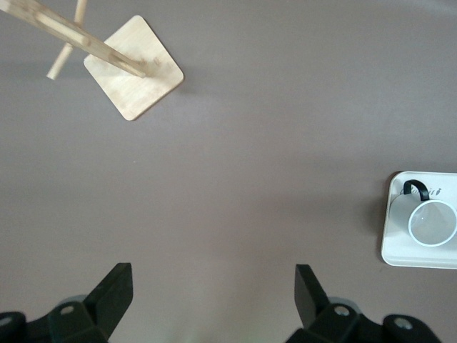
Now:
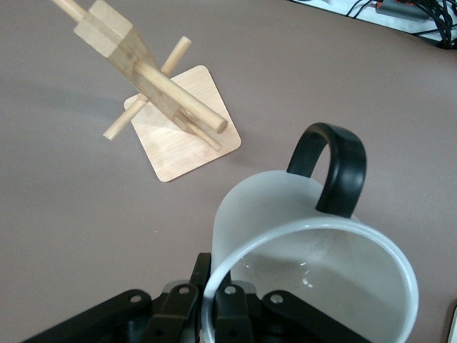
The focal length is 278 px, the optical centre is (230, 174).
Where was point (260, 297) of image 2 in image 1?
moved
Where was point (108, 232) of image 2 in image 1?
[99, 168]
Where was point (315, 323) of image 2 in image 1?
on the gripper
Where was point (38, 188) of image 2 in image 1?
[38, 145]
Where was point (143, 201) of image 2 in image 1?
[118, 140]
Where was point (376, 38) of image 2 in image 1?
out of view
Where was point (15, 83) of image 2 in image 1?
out of view
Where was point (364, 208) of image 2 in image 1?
[299, 110]
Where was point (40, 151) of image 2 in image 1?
[31, 115]
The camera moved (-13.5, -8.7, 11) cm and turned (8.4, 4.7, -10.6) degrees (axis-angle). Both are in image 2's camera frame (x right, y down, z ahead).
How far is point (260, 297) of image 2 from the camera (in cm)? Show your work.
In image 1: it moved, so can't triangulate
Depth ~ 17.2 cm
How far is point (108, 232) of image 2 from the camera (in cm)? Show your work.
In image 1: (99, 168)
Lens distortion: small
Without the rotation = (99, 168) rotated by (-8.4, -4.7, 10.6) degrees = (70, 182)
Shift in y = 182 - 232 = -50 px
Pixels from centre = 182 - 174 = 8 px
Depth = (focal length * move down - pixels from centre * move ahead) / shift = (278 * (-8.7) - 8 * 11) / (-50) = (-2418.6 - 88) / (-50) = -2506.6 / (-50) = 50.1 cm
